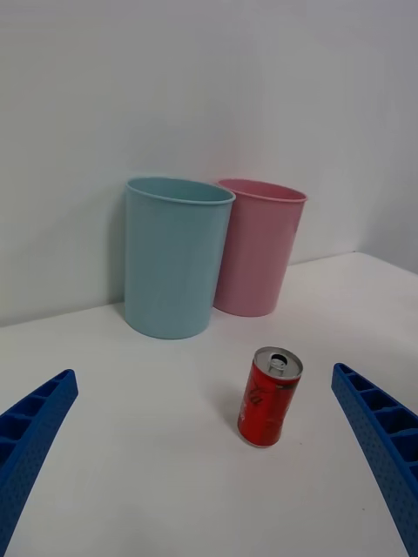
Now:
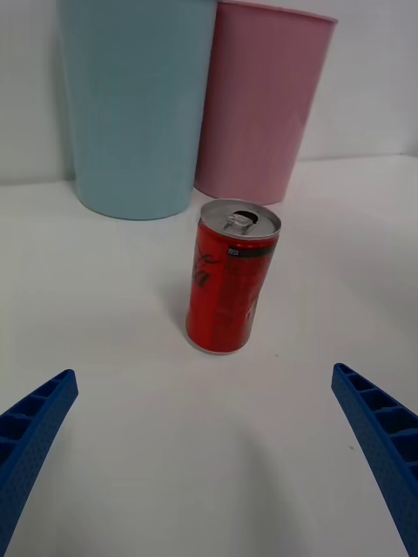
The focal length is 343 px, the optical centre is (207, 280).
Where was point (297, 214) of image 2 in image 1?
[289, 321]
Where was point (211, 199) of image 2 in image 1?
[225, 314]
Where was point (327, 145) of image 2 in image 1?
[300, 254]
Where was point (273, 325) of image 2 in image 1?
[294, 420]
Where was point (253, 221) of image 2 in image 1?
[285, 363]
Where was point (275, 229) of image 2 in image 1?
[300, 370]
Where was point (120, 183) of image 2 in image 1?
[166, 314]
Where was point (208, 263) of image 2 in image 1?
[262, 392]
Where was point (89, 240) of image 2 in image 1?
[148, 360]
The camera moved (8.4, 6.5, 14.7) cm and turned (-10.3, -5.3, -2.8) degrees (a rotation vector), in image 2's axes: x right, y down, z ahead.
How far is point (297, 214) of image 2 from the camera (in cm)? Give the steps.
Same point in image 1: (289, 321)
Lens distortion: small
Corrected for the turn = (289, 321) rotated by (10.3, 5.3, 2.8) degrees = (322, 264)
Disparity in y = 264 - 214 = 50 px
Pixels from centre = 264 - 280 = -16 px
Depth = (focal length · move down - pixels from centre · move ahead) / disparity = (343 · 6.5 - (-16) · 14.7) / 50 = (2229.5 - (-235.2)) / 50 = 2464.7 / 50 = 49.3 cm
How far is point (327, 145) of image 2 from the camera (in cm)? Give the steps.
Same point in image 1: (300, 254)
Lens distortion: small
Corrected for the turn = (300, 254) rotated by (10.3, 5.3, 2.8) degrees = (341, 194)
Disparity in y = 194 - 145 = 49 px
Pixels from centre = 194 - 280 = -86 px
Depth = (focal length · move down - pixels from centre · move ahead) / disparity = (343 · 6.5 - (-86) · 14.7) / 49 = (2229.5 - (-1264.2)) / 49 = 3493.7 / 49 = 71.3 cm
